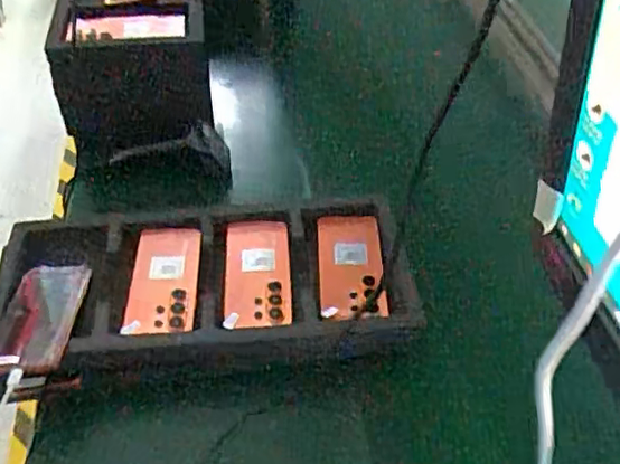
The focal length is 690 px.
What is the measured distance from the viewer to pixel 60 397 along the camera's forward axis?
0.759 metres

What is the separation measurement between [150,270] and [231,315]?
129 mm

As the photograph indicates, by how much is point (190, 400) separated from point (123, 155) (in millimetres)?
438

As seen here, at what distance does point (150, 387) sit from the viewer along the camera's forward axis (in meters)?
0.770

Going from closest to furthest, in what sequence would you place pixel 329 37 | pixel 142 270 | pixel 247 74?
pixel 142 270, pixel 329 37, pixel 247 74

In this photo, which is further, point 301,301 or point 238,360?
point 301,301

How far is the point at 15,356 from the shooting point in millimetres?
717

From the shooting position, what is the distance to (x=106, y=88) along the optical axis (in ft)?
3.341

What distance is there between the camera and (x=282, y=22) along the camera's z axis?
122.4 centimetres

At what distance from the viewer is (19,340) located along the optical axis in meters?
0.746

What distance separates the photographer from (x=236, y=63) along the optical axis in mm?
1358

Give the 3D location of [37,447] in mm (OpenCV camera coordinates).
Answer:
(-288, 227, 744)

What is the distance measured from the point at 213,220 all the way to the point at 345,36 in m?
0.439

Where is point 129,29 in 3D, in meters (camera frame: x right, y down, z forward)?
(-0.282, -0.315, 1.055)

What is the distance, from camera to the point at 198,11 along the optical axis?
123.5 cm

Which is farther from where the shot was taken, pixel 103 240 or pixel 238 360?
pixel 103 240

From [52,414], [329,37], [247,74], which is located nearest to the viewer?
[52,414]

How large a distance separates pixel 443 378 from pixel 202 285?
0.988ft

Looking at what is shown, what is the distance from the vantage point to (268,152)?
1497 millimetres

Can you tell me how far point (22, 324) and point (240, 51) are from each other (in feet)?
2.466

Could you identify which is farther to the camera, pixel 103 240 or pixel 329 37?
pixel 329 37

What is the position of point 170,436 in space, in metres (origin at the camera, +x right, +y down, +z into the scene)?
(-0.152, 0.221, 0.768)

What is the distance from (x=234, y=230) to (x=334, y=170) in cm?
55.4
